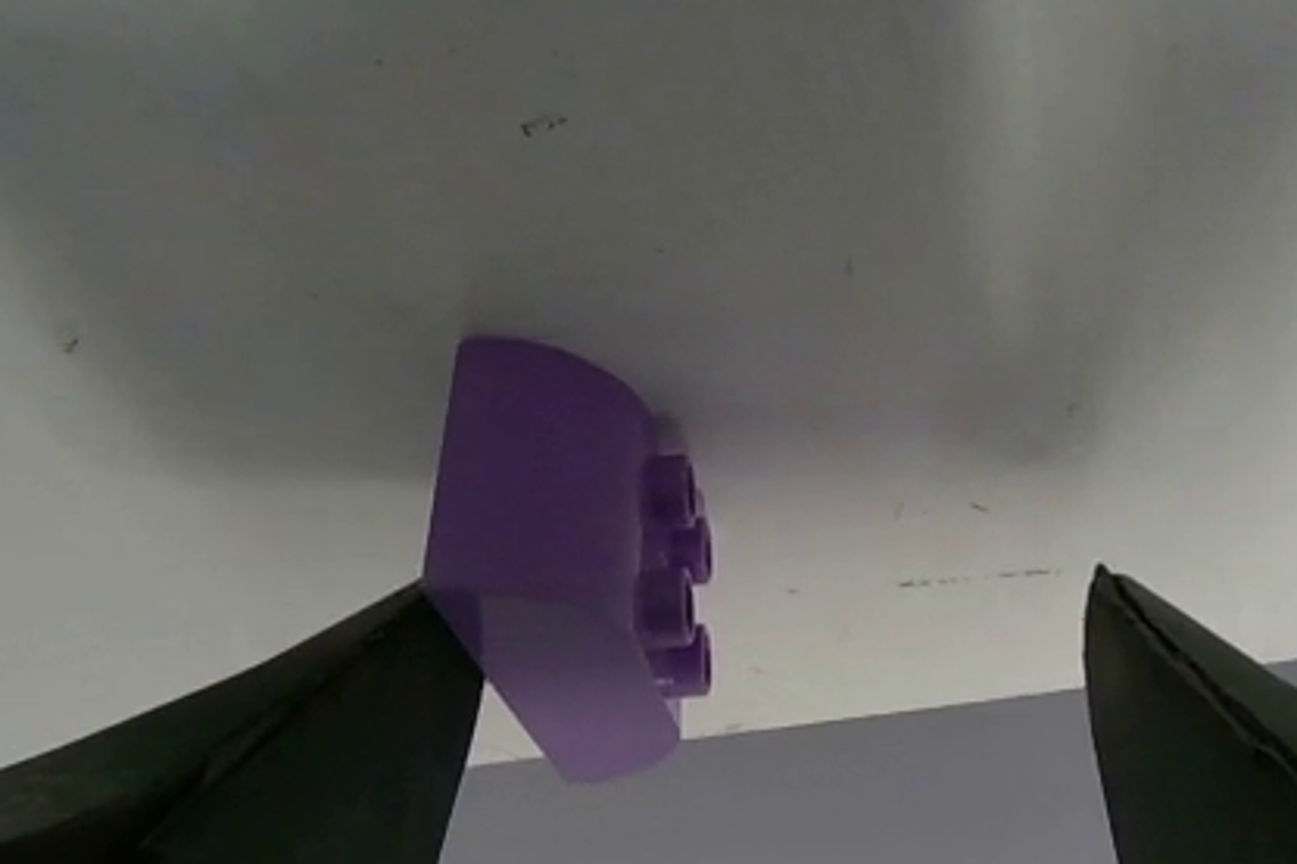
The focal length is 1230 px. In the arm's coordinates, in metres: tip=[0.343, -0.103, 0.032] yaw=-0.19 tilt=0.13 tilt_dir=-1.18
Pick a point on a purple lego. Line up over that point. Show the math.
Purple lego: at (568, 538)
Going straight down, the gripper lands at: (771, 406)
Error right in the picture ≈ -0.022 m
Error up in the picture ≈ 0.016 m, ignoring height (the point only appears below the landing spot because of the viewpoint)
Picture right, in the arm's axes = (cos(yaw), sin(yaw)) = (cos(-0.19), sin(-0.19)) = (0.982, -0.189)
Picture up, in the arm's axes = (-sin(yaw), cos(yaw)) = (0.189, 0.982)
Move = error right × picture right + error up × picture up = -0.022 × (0.982, -0.189) + 0.016 × (0.189, 0.982) = (-0.019, 0.020) m
Goal = tip + move = (0.343, -0.103) + (-0.019, 0.020) = (0.324, -0.083) m
Length of the move = √((-0.019)² + 0.020²) = 0.028 m
Lined up before the move (within 0.02 m)? 0.028 ≥ 0.02, so no
